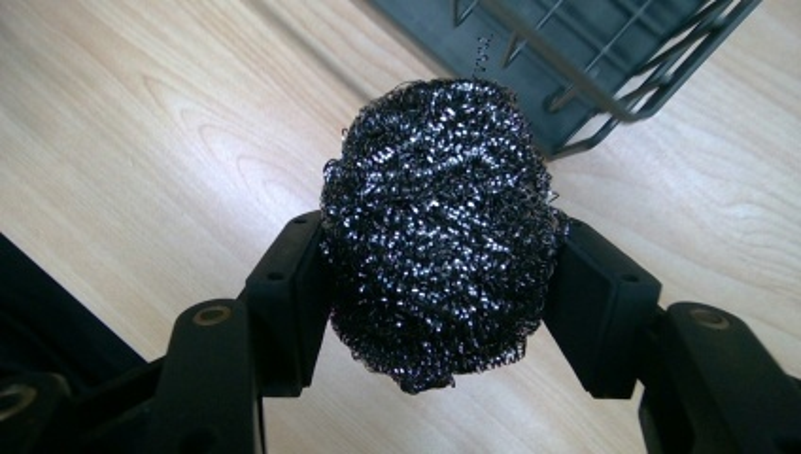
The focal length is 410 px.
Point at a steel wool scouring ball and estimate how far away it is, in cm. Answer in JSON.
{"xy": [443, 226], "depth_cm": 6.9}
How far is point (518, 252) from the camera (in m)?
0.07
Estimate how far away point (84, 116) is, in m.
0.25
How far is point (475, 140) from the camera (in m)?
0.07
